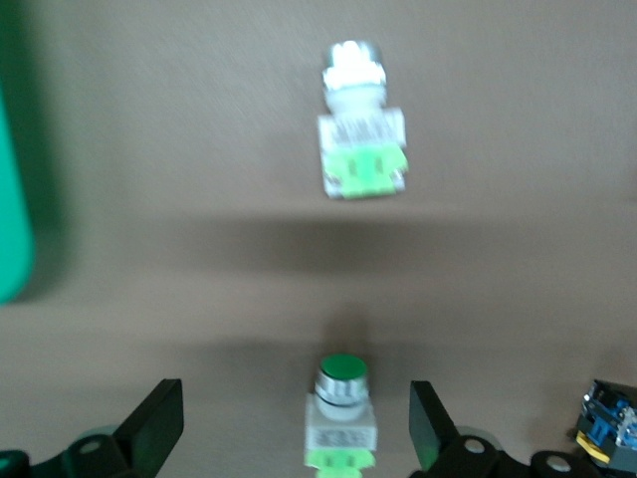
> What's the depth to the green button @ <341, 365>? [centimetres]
21.1 centimetres from the camera.
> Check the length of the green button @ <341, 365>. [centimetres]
Around 2.5 centimetres, longest side.
